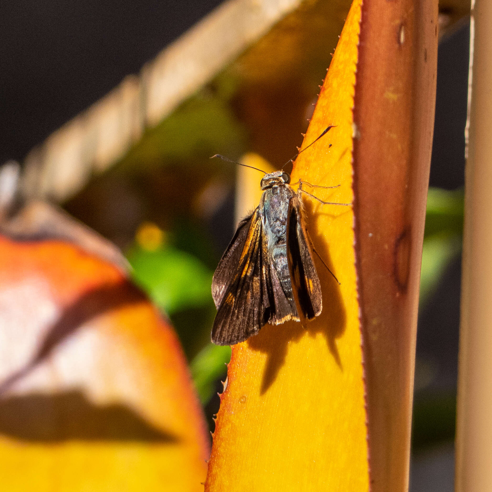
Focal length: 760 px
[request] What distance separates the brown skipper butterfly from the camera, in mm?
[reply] 85 millimeters
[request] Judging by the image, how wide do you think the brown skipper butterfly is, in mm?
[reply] 12 millimeters
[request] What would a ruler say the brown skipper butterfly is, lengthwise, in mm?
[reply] 25 millimeters
